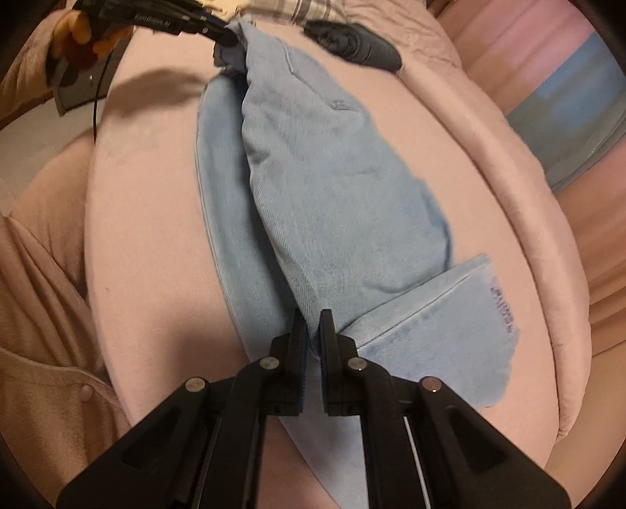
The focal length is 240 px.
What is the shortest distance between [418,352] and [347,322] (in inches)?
2.48

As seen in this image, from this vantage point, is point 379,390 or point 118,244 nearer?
point 379,390

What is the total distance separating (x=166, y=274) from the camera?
0.445 feet

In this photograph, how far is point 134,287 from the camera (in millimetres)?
124

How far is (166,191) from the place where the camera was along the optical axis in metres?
0.154

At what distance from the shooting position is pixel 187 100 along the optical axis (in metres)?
0.196

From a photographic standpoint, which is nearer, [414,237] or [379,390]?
[379,390]

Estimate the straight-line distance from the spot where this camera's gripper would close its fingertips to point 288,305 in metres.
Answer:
0.020

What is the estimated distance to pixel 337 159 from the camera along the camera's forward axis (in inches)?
6.67

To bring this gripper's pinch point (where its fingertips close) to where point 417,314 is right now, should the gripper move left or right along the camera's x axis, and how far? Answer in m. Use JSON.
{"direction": "right", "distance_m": 0.071}

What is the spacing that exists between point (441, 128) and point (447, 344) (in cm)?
45.2

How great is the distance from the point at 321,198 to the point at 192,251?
0.304 feet

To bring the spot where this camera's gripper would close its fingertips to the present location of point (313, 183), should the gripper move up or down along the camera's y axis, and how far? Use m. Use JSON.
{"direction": "up", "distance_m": 0.081}

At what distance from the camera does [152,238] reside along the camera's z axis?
0.457 feet

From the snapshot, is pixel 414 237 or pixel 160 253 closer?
pixel 160 253

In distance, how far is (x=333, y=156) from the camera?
0.553 ft

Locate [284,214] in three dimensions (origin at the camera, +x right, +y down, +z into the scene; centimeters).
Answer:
(-1.8, -2.2, 14.0)

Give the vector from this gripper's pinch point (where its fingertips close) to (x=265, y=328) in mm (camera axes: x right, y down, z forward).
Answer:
(-29, 6, 1)

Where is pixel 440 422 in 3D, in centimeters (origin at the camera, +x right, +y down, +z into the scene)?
(3.5, 4.7, 4.9)

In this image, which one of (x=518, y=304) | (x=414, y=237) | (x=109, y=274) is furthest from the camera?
(x=518, y=304)

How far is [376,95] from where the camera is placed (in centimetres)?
36.9

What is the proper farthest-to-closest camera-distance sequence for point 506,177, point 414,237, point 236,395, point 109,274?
point 506,177
point 414,237
point 109,274
point 236,395

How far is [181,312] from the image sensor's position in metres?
0.131

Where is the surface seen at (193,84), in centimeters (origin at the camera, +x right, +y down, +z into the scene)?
(-14.3, -19.8, 20.9)

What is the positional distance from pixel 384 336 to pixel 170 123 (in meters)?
0.258

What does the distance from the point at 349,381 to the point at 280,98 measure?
191 mm
